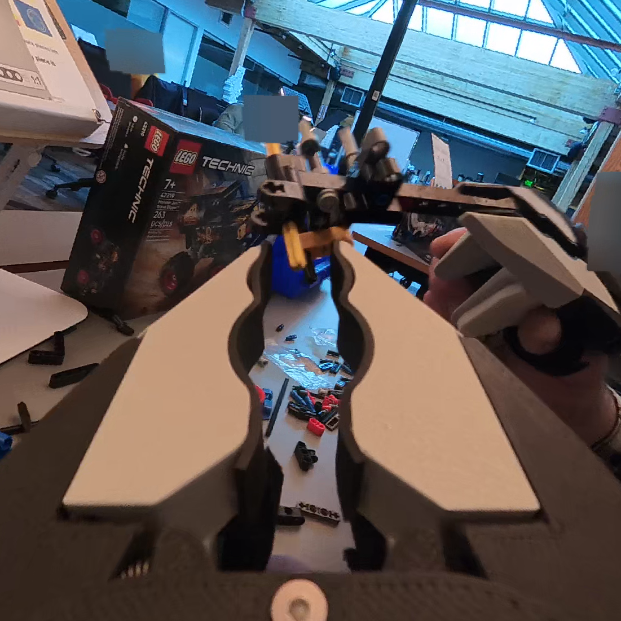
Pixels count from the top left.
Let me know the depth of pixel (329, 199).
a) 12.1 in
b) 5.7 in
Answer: b) 5.7 in
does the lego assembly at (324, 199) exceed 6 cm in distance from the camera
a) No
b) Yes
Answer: b) Yes
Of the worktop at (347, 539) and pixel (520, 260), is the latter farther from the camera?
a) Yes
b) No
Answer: b) No
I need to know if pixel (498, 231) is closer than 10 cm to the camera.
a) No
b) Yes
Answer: a) No
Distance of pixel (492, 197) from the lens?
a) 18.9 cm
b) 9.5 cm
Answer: a) 18.9 cm
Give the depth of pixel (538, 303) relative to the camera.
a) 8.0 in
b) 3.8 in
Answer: a) 8.0 in
